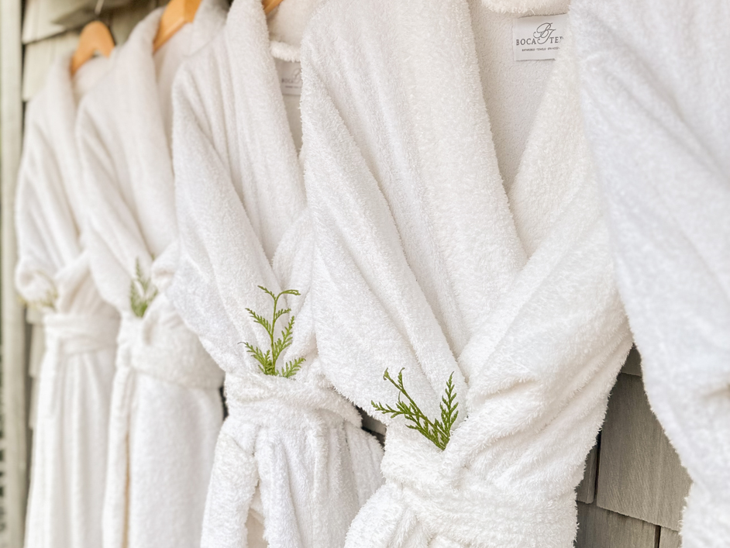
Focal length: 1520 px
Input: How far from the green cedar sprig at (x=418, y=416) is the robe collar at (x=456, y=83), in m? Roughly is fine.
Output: approximately 0.48 metres
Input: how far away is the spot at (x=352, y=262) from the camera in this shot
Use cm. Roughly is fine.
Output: approximately 226 centimetres
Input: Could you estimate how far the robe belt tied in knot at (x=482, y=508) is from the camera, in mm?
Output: approximately 2061 millimetres
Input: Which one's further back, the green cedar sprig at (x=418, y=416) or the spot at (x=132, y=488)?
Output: the spot at (x=132, y=488)
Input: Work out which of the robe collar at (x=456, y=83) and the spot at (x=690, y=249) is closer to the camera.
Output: the spot at (x=690, y=249)
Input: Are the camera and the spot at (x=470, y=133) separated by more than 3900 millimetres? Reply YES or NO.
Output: NO
